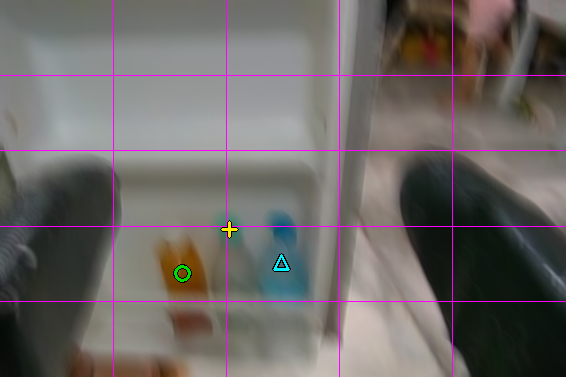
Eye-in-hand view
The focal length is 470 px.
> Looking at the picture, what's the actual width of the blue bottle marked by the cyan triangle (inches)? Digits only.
2.3
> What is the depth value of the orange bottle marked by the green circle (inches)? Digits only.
24.5
